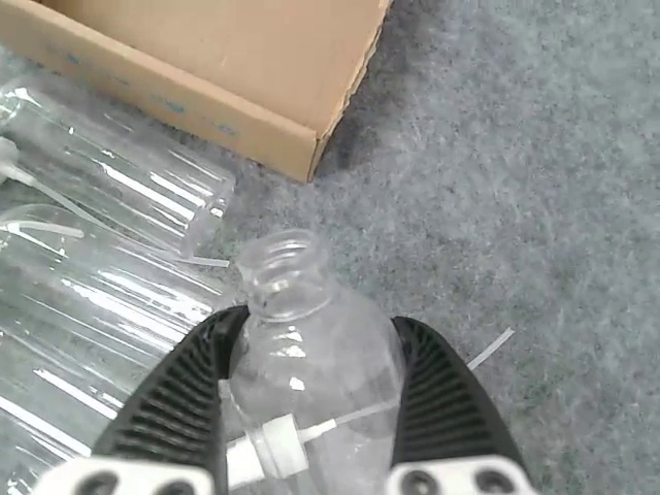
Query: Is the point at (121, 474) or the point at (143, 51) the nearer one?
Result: The point at (121, 474).
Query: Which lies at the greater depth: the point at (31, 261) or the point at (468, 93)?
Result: The point at (468, 93).
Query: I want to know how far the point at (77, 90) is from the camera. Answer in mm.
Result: About 220 millimeters.
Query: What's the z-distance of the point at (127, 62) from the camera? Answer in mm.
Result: About 174 millimeters.
